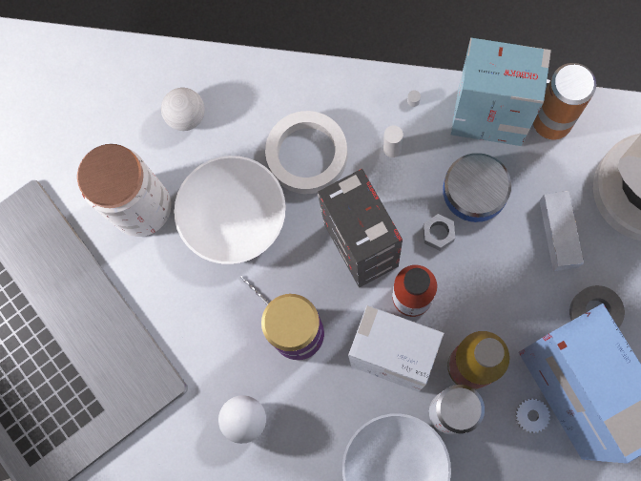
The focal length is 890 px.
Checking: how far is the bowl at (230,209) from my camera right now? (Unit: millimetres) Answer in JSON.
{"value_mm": 1171}
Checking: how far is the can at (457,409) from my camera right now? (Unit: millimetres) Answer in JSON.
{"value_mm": 972}
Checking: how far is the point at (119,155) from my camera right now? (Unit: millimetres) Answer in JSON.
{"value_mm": 1039}
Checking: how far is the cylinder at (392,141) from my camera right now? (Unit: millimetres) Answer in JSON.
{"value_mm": 1123}
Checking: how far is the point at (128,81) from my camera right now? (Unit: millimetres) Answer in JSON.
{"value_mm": 1223}
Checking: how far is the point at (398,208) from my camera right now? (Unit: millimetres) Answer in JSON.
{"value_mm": 1163}
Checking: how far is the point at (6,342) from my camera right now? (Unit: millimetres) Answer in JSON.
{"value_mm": 1140}
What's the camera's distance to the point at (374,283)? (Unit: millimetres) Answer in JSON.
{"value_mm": 1143}
